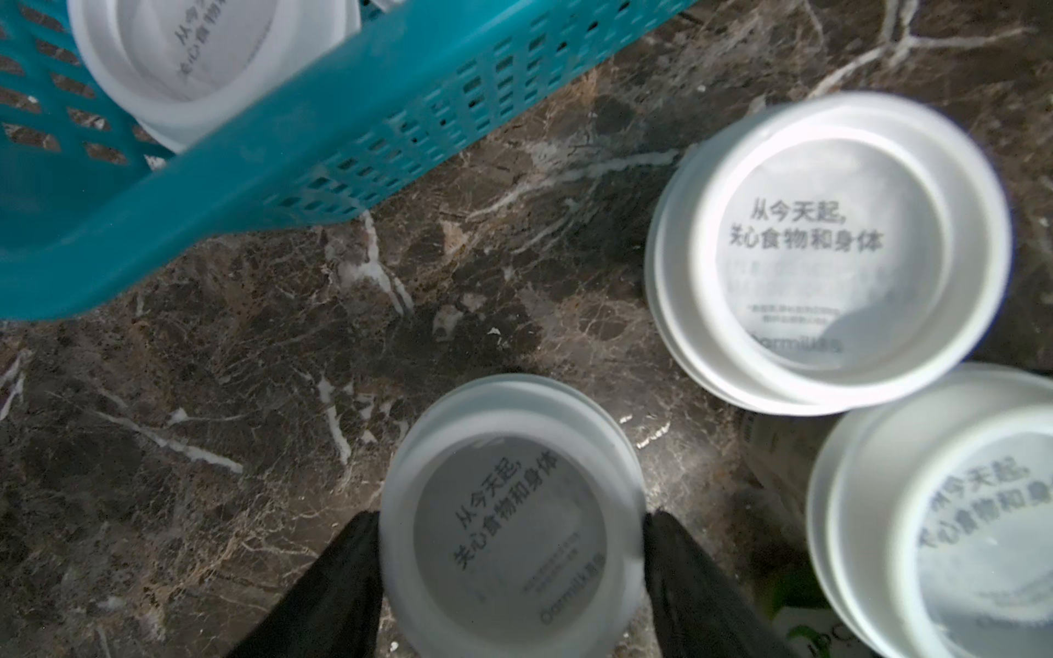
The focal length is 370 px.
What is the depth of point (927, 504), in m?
0.08
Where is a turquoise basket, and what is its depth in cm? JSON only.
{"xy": [444, 67], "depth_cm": 6.3}
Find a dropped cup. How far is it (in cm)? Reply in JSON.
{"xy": [831, 240], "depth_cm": 9.1}
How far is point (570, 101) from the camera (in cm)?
16.2
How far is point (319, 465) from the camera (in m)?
0.18
